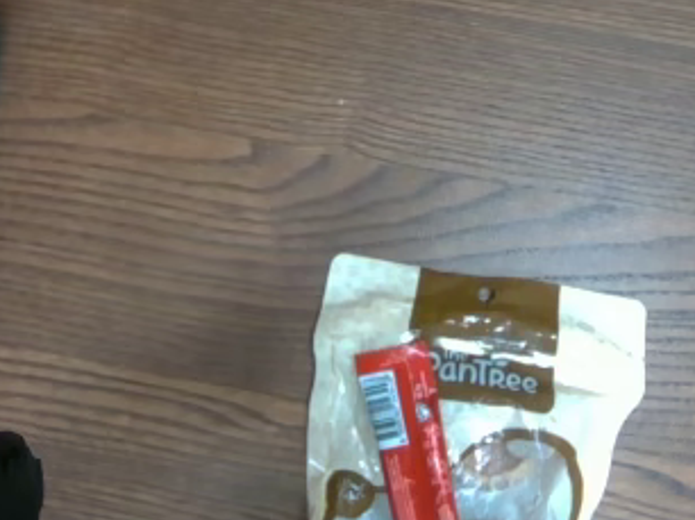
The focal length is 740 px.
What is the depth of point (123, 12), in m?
0.390
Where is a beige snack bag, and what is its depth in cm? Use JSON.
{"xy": [539, 346], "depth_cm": 34.6}
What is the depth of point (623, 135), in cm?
38.2
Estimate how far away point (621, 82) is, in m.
0.387
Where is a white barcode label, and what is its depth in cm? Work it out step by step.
Position in the image: (378, 384)
Opposite edges: (375, 372), (394, 447)
Span in pixels = √((394 − 375)² + (447 − 372)²) = 77 px
Physical span ≈ 3.3 cm
Distance = focal length × physical span ÷ span in pixels = 740 × 3.3 ÷ 77 = 31.7 cm
